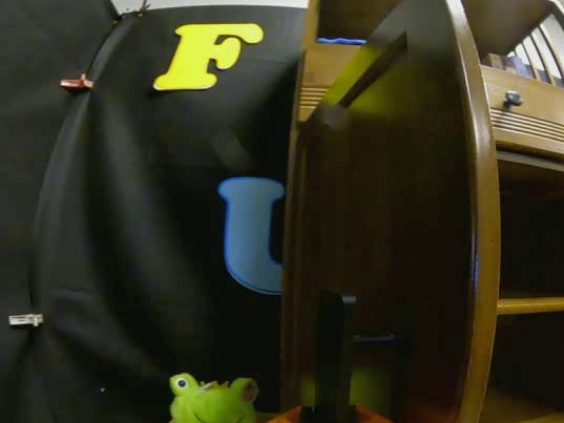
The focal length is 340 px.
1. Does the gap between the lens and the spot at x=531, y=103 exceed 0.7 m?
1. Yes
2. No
2
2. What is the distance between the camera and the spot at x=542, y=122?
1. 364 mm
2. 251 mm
1
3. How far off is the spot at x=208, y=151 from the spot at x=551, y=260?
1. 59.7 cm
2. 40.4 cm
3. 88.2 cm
3
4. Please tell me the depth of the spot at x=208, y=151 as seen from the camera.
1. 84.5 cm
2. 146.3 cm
1
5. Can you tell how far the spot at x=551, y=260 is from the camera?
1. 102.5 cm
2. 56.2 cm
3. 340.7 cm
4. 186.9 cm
2
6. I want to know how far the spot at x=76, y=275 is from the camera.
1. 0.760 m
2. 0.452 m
1
